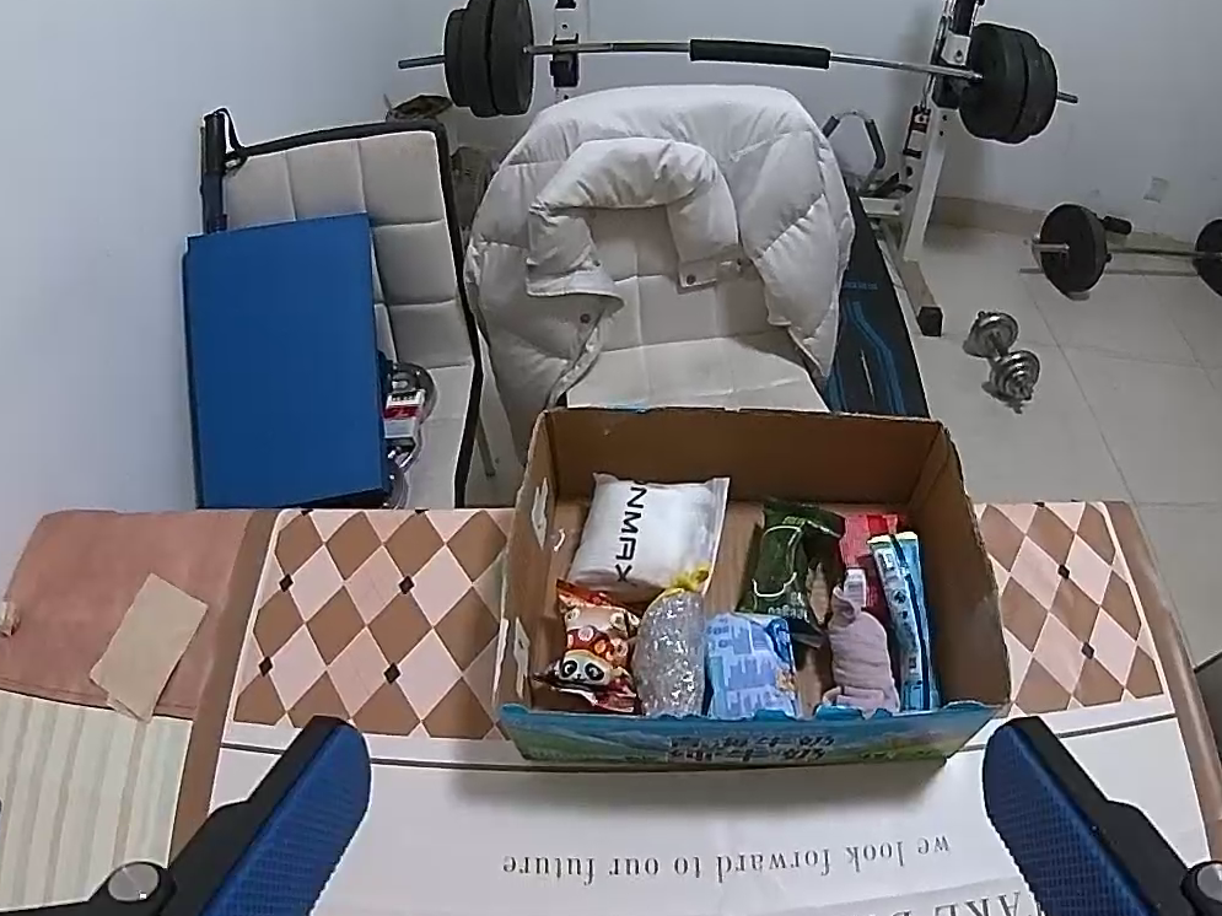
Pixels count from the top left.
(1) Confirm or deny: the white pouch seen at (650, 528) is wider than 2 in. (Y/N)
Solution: Y
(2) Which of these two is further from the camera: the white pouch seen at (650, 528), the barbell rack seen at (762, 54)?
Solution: The barbell rack, it's more distant.
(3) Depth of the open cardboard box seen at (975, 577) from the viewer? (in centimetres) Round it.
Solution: The camera is 53 cm from the open cardboard box seen at (975, 577).
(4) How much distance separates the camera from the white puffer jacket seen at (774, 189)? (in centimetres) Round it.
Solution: The depth is 107 cm.
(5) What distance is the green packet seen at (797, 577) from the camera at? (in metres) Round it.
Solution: About 0.58 m.
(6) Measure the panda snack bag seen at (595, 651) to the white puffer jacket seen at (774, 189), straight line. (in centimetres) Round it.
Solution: 83 cm or so.
